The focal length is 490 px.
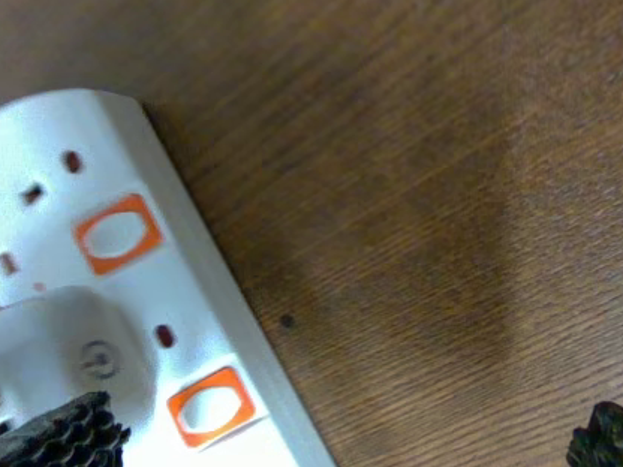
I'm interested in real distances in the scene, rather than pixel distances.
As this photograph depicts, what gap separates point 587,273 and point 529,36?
6.5 cm

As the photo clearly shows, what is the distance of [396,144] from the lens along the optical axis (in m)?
0.141

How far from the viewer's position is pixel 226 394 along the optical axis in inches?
5.52

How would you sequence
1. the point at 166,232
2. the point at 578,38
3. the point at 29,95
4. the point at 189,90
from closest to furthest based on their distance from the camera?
the point at 578,38 < the point at 166,232 < the point at 189,90 < the point at 29,95

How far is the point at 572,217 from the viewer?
4.86 inches

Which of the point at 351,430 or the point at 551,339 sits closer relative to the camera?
the point at 551,339

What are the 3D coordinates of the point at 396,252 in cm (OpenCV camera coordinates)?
(2.5, 0.6, 14.3)

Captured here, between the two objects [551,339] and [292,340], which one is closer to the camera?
[551,339]

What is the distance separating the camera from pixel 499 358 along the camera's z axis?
13.4 cm

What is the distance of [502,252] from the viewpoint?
0.430 feet

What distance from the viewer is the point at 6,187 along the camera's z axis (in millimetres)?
162

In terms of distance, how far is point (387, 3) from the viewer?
0.138 meters

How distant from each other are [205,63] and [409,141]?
0.239 ft

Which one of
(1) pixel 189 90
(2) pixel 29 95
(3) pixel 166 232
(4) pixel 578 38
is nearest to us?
(4) pixel 578 38

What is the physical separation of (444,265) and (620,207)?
0.049 metres

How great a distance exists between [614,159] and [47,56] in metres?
0.194

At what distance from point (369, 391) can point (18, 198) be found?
0.413 ft

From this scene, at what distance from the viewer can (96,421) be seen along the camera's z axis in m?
0.091

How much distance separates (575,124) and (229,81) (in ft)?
0.342

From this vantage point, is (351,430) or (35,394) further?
(351,430)

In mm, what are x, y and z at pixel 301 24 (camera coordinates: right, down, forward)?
(-3, -63, 149)

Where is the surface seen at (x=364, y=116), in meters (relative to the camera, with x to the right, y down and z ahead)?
(0.016, -0.035, 0.144)

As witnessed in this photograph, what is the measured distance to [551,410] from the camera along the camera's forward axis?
0.129 metres
